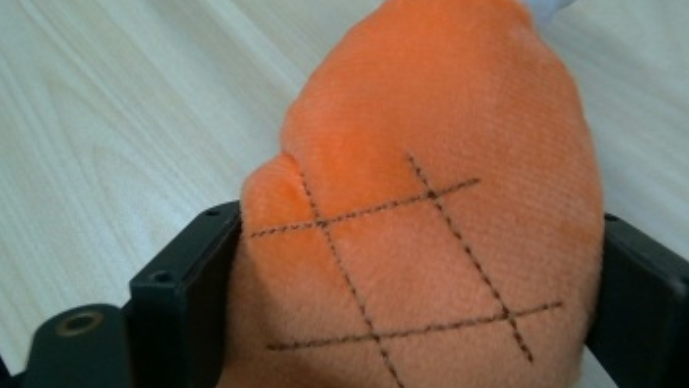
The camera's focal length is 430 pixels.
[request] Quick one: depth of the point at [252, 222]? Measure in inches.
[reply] 3 inches.
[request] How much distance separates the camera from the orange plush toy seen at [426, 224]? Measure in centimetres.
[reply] 6 centimetres.
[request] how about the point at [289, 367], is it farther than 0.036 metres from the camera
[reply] Yes.
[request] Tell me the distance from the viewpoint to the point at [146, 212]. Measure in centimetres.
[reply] 16 centimetres.
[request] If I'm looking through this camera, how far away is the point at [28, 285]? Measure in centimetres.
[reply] 16 centimetres.
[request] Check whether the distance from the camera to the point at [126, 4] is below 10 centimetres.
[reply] No.
